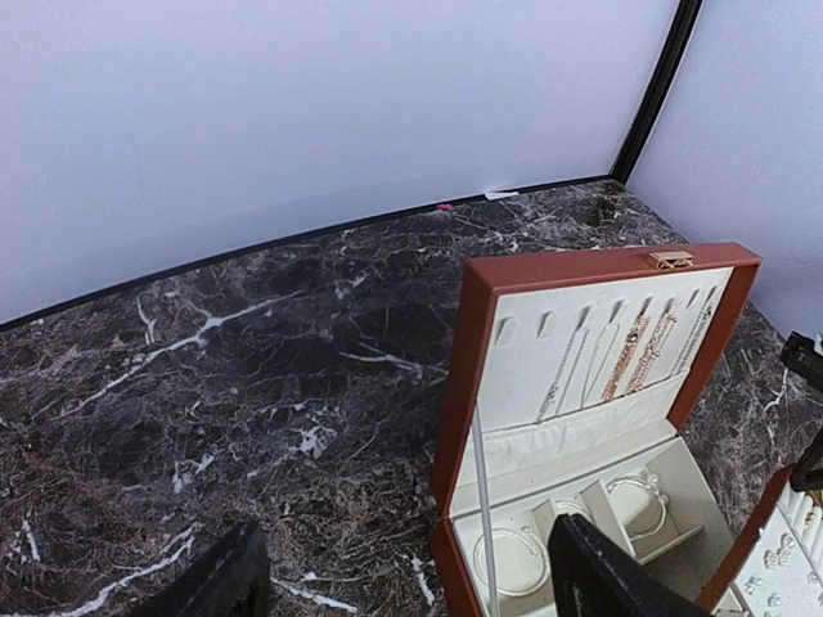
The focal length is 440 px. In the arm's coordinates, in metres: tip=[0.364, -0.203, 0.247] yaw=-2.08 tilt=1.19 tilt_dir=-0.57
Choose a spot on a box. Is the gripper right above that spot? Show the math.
Box: at (587, 352)
Where the gripper would land: (358, 615)
Offset right in the picture ~ 0.119 m
Offset up in the picture ~ 0.127 m
Picture right, in the arm's axes = (cos(yaw), sin(yaw)) = (cos(-2.08), sin(-2.08)) = (-0.487, -0.873)
Picture up, in the arm's axes = (-sin(yaw), cos(yaw)) = (0.873, -0.487)
Move = offset right * picture right + offset up * picture up = 0.119 * (-0.487, -0.873) + 0.127 * (0.873, -0.487) = (0.053, -0.166) m
Target = tip + move = (0.364, -0.203) + (0.053, -0.166) = (0.417, -0.369) m
Distance to move = sqrt(0.053**2 + (-0.166)**2) = 0.174 m
Lined up (within 0.02 m)? 0.174 >= 0.02, so no
